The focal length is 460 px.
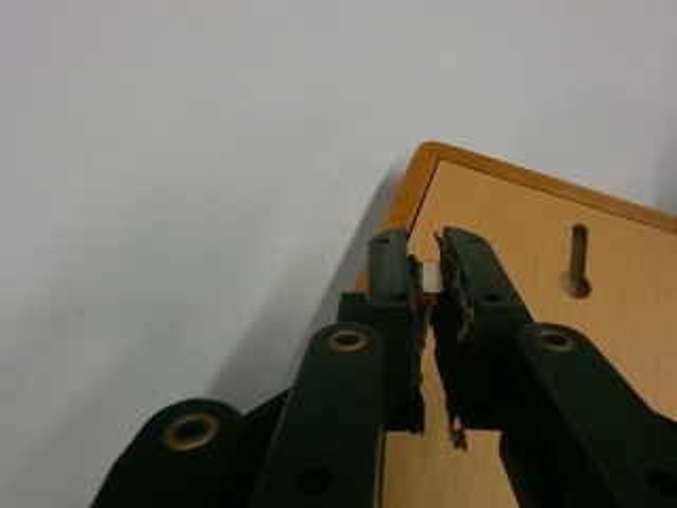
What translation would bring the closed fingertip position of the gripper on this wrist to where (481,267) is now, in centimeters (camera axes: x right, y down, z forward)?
(0.5, -0.4, -2.9)

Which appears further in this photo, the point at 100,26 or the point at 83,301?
the point at 100,26

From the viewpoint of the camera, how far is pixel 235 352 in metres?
0.14

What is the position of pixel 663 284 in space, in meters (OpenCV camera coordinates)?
(0.105, 0.010, 0.138)

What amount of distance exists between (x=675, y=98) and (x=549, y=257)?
7.67 inches

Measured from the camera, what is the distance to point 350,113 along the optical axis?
7.84 inches

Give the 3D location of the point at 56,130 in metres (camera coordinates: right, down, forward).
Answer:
(-0.100, -0.044, 0.172)

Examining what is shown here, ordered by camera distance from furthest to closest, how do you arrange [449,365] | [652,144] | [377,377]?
1. [652,144]
2. [449,365]
3. [377,377]

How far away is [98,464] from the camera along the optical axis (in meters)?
0.12

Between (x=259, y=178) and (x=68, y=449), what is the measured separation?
0.10m

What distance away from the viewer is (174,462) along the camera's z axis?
53mm

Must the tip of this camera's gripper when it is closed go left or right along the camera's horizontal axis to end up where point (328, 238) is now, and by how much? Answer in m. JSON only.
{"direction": "left", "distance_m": 0.024}

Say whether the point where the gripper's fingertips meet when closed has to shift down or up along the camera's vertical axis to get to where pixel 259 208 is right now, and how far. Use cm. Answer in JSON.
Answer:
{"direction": "up", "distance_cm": 2.3}

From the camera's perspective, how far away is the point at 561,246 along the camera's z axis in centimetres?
14.3

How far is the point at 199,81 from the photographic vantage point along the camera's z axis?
19.5cm

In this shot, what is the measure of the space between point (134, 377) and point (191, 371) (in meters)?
0.01

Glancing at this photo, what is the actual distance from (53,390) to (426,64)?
203 millimetres

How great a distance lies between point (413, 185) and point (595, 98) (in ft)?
0.50

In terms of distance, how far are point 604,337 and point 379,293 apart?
0.258 ft

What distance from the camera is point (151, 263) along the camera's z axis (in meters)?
0.15

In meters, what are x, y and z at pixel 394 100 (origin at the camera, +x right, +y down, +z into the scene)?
(0.026, -0.070, 0.208)

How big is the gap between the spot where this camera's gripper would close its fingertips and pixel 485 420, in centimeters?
4.3

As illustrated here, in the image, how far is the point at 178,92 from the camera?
19.1 centimetres

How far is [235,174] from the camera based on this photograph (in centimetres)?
17.3

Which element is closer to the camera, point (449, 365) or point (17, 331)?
point (449, 365)

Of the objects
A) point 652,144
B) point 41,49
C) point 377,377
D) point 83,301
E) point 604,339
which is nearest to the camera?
point 377,377

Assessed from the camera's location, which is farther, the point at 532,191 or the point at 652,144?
the point at 652,144
